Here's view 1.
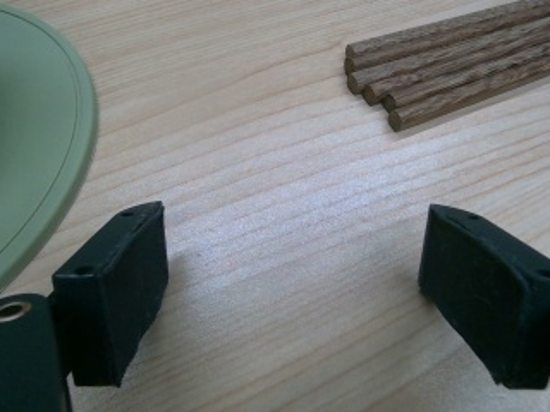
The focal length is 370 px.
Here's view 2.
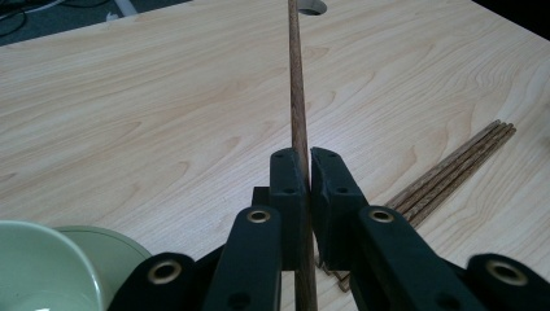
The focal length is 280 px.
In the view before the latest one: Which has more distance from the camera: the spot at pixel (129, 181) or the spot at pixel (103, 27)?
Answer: The spot at pixel (103, 27).
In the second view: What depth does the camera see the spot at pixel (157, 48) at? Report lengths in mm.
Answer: About 317 millimetres.
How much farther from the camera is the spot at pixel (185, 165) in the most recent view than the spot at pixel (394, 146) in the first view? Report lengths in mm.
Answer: 105 millimetres.
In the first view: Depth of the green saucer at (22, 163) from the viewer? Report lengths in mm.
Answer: About 113 millimetres.
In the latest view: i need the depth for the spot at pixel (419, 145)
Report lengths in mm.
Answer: About 267 millimetres.
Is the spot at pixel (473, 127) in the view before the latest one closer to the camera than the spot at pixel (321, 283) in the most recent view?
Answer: Yes.
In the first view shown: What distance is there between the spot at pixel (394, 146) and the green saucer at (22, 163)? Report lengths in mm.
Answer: About 121 millimetres.
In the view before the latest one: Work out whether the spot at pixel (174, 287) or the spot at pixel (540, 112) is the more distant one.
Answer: The spot at pixel (540, 112).
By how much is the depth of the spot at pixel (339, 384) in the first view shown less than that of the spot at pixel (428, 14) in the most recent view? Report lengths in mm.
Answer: 321 millimetres.
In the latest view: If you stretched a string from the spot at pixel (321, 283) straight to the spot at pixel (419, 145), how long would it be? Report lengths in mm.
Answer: About 162 millimetres.
